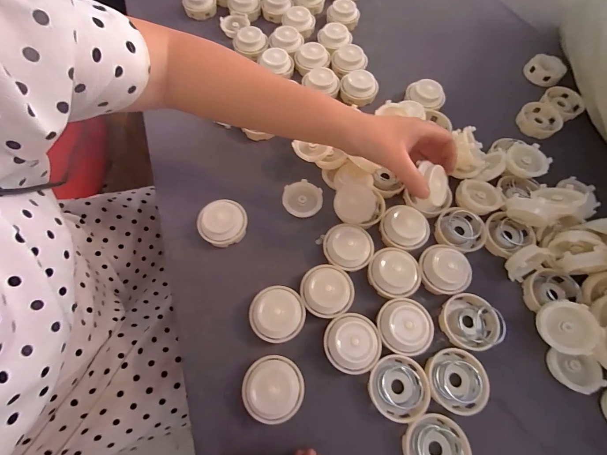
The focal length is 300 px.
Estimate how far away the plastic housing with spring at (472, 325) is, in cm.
35.5
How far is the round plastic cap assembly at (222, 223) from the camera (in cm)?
40.3
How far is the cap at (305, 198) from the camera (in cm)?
42.5
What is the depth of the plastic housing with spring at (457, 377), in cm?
33.4
